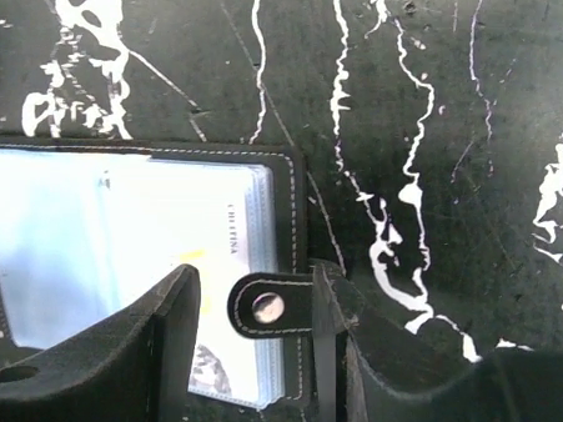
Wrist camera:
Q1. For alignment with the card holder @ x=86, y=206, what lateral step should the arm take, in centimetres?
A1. left by 6.9

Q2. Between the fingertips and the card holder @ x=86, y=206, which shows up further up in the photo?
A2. the card holder @ x=86, y=206

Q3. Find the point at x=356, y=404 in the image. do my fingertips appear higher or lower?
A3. higher

